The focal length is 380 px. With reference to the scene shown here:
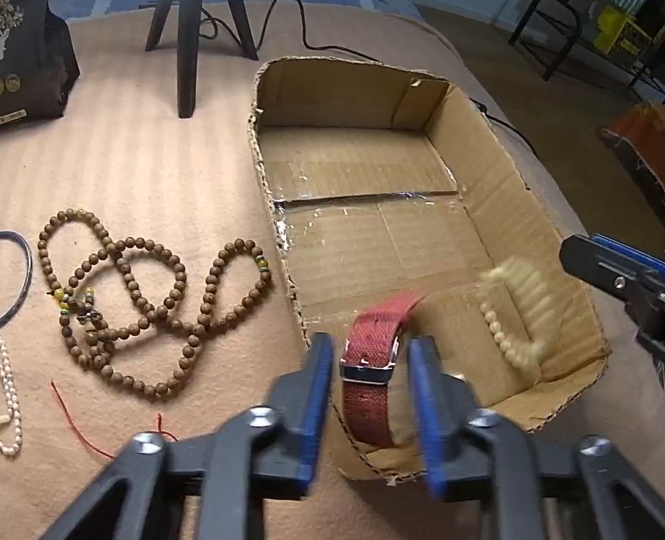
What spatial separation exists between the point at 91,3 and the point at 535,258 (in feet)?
2.139

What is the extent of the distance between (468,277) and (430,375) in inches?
6.77

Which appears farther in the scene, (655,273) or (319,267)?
(319,267)

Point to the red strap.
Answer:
(371, 391)

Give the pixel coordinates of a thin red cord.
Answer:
(75,421)

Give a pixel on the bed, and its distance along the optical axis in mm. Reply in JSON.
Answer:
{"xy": [63, 171], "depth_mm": 223}

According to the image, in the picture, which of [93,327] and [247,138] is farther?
[247,138]

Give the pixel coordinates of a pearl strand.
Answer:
(8, 403)

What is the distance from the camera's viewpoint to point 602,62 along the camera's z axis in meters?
1.746

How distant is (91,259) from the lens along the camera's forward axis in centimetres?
19.1

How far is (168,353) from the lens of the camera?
186mm

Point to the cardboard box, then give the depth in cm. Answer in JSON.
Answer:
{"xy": [521, 207], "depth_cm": 23.9}

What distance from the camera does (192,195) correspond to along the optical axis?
0.240m

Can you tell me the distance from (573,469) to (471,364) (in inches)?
6.34

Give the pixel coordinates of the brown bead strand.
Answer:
(136,305)

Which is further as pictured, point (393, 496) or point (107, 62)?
point (107, 62)

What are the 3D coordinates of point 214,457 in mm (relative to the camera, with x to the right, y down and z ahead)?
(-25, 38, 68)

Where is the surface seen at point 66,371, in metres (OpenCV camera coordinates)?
(-0.147, 0.057, 0.164)

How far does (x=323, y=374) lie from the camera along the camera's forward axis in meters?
0.102

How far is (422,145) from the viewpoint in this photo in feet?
1.016

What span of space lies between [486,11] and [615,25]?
0.723 metres

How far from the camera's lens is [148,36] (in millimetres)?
327

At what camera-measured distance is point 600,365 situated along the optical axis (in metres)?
0.173
